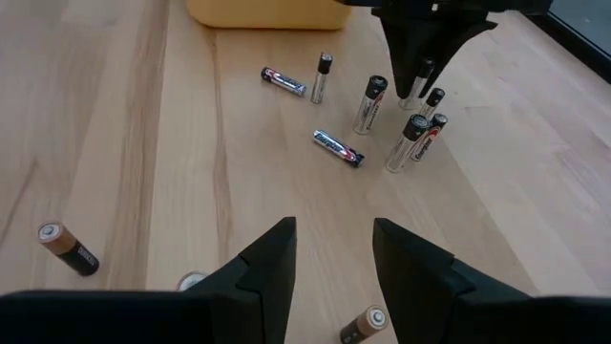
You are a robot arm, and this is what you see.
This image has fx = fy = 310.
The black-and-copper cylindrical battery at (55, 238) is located 11.9 cm from the end effector's fingertips.
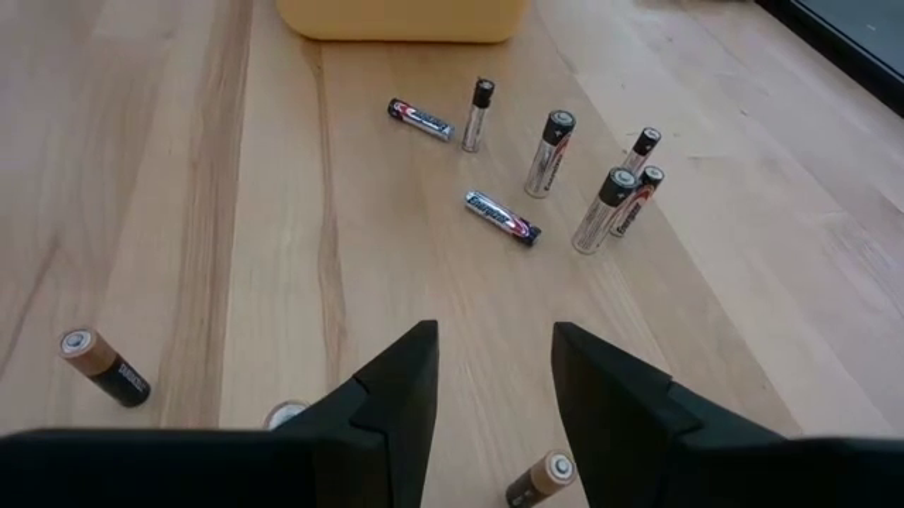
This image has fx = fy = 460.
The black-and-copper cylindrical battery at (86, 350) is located 11.8 cm from the end effector's fingertips.
